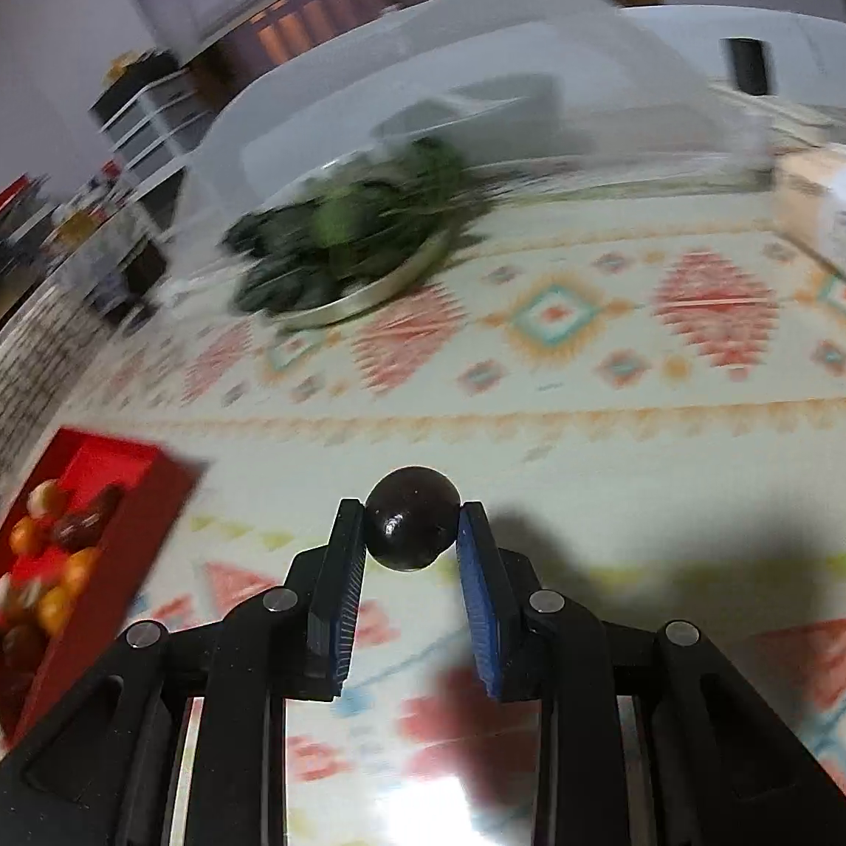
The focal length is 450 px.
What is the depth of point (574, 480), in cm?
16.7
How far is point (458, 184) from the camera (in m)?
0.31
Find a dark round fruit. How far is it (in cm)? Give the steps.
Position in the image: (411, 514)
Edge pixels: (412, 466), (412, 571)
Size in pixels = 571 - 466 = 105 px
Real size ≈ 2.9 cm
Distance = focal length × real size / size in pixels = 450 × 2.9 / 105 = 12.4 cm
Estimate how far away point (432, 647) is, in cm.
14.5
